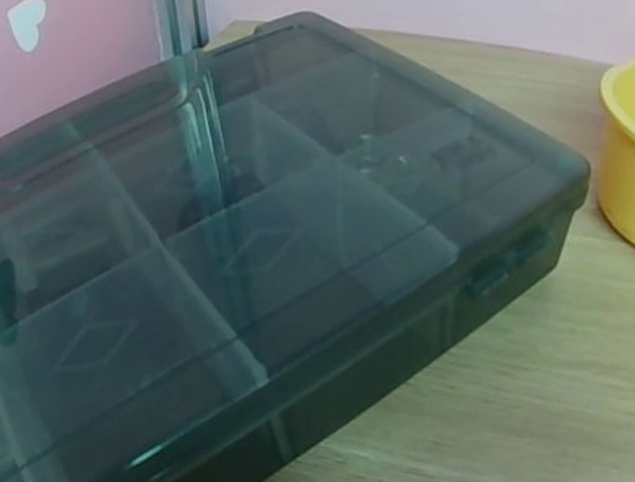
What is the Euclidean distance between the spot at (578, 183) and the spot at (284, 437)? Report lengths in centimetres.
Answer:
Looks like 13.9 cm.
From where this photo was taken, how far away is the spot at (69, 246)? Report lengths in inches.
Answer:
About 8.0 in.
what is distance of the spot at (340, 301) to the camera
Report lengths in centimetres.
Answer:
I'd estimate 17.9 cm.
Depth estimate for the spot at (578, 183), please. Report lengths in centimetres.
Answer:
Close to 21.5 cm.
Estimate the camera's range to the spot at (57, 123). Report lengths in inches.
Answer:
Around 10.5 in.
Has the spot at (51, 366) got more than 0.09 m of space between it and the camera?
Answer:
yes
